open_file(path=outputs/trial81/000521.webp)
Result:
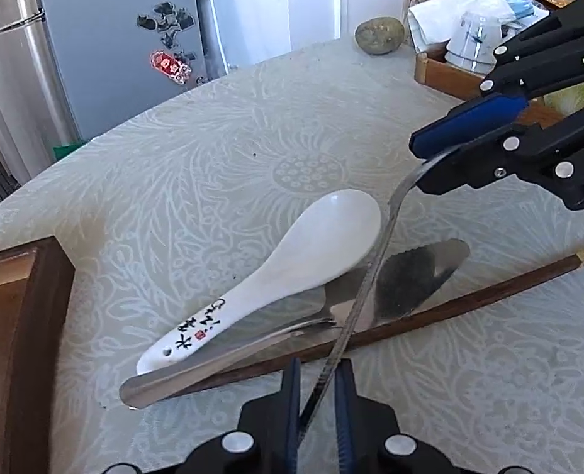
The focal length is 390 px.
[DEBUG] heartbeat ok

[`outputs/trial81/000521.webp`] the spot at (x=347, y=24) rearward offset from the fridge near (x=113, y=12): 22.0 centimeters
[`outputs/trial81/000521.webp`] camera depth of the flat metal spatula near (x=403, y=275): 17.9 centimeters
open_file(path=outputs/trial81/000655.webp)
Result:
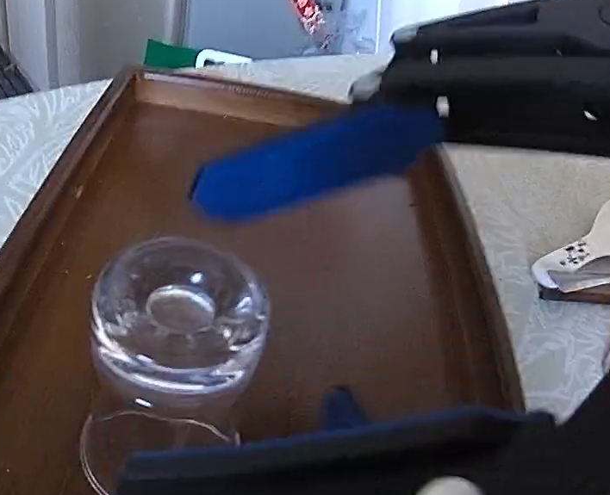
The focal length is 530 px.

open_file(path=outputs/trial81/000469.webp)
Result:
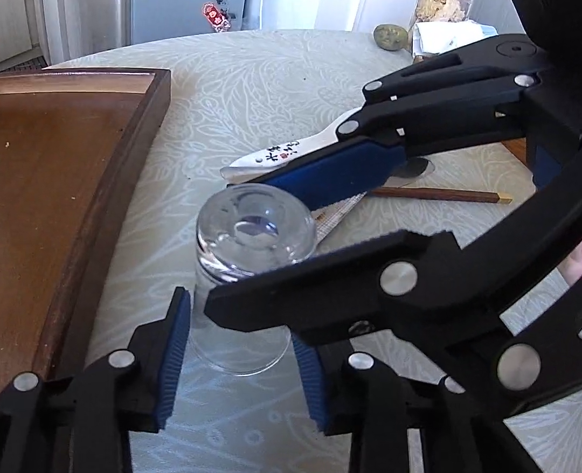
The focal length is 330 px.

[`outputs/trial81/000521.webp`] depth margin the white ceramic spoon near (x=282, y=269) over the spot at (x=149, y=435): 4.6 centimeters
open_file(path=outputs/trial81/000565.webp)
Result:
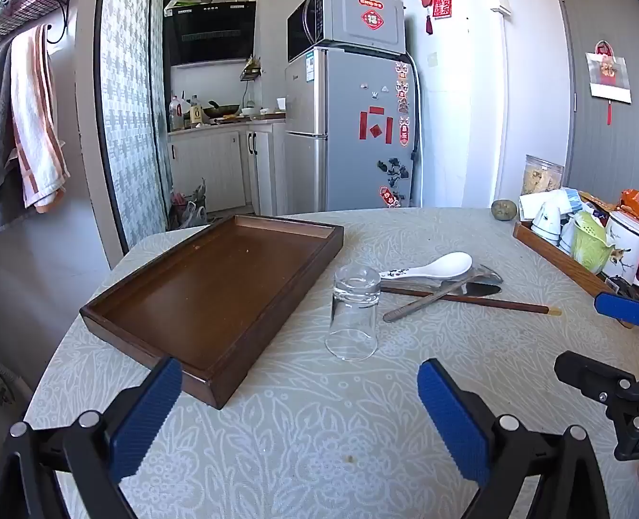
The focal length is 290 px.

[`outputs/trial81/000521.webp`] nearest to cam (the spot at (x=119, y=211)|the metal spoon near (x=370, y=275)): the metal spoon near (x=370, y=275)
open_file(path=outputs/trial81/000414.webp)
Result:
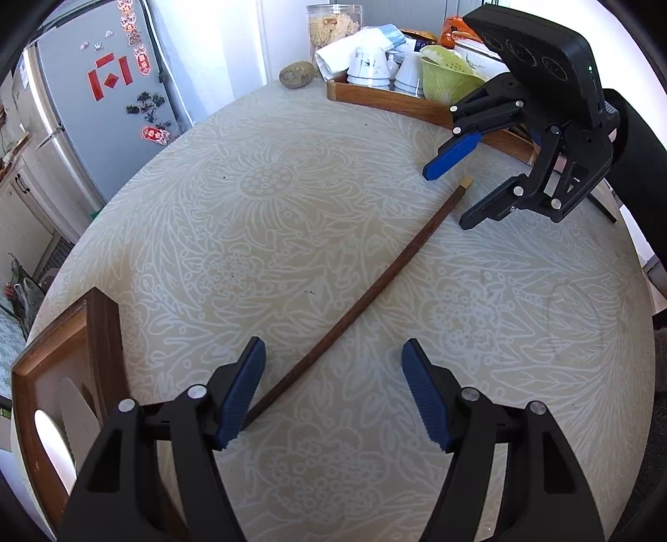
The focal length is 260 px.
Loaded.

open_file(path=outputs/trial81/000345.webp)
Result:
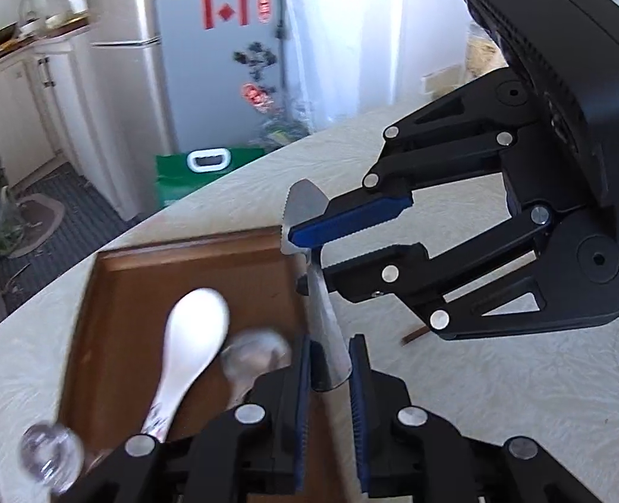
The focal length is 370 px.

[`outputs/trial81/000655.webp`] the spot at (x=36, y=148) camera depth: 23.9 centimeters
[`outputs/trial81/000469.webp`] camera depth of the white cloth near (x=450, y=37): 38.9 centimeters
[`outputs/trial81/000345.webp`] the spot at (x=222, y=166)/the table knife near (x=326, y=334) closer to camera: the table knife near (x=326, y=334)
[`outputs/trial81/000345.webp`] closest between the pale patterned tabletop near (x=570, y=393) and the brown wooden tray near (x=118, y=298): the pale patterned tabletop
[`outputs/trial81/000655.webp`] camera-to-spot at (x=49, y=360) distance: 14.5 centimeters
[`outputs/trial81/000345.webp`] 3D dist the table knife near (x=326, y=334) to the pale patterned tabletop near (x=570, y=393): 20.9 centimeters
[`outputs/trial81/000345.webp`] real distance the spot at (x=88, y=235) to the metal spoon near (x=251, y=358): 131.9 centimeters
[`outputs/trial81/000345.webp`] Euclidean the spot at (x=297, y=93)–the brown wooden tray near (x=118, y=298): 89.7 centimeters
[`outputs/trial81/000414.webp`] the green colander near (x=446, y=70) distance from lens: 19.2 centimeters
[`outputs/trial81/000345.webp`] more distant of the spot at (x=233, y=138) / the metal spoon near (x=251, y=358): the spot at (x=233, y=138)
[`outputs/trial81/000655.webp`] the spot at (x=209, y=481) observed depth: 6.4 centimeters
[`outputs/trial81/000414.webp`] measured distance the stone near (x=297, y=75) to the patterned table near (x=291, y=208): 28.5 centimeters
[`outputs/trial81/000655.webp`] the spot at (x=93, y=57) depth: 105.2 centimeters
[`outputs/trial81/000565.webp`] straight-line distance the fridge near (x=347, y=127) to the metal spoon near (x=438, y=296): 78.2 centimeters
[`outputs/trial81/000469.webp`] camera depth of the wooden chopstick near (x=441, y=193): 22.3 centimeters
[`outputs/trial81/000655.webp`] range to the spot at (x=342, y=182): 11.6 centimeters
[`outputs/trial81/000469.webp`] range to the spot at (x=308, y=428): 11.4 centimeters
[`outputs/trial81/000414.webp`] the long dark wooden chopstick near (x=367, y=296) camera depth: 13.9 centimeters
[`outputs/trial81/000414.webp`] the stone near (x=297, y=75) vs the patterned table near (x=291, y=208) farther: the stone
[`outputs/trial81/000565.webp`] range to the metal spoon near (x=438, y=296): 28.5 centimeters
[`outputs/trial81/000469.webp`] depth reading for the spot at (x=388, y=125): 9.6 centimeters
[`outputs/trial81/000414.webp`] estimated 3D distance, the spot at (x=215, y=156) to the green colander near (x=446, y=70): 26.7 centimeters
